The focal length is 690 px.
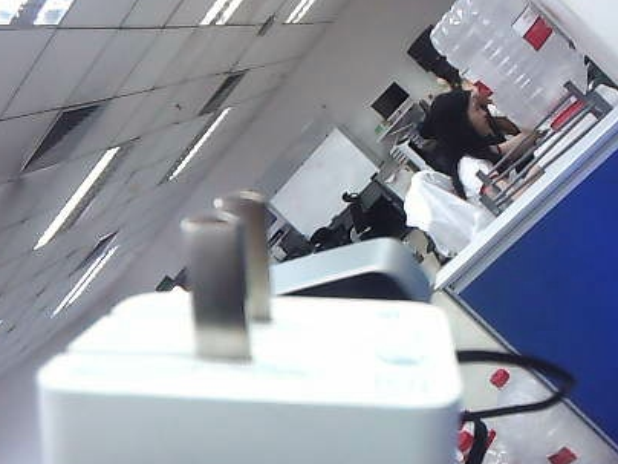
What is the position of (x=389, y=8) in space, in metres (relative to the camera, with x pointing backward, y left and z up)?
(-5.284, -0.606, 1.678)

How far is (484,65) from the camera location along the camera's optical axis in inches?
77.50

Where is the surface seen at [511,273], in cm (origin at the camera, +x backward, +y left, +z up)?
(-64.8, -19.1, -3.9)

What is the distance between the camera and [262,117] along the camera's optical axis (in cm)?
580.4

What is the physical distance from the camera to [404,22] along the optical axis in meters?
5.276

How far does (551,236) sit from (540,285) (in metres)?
0.048

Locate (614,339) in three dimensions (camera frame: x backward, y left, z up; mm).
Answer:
(-646, -288, -101)

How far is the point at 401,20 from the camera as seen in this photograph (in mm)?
5280

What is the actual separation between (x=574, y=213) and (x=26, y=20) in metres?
2.846

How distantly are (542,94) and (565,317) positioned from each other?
144.2 cm

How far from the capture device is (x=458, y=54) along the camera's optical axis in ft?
6.504

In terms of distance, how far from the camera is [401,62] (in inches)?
210.89

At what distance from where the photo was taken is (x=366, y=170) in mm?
5259

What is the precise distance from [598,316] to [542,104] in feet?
4.723

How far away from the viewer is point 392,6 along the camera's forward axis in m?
5.273

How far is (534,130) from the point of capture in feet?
6.472
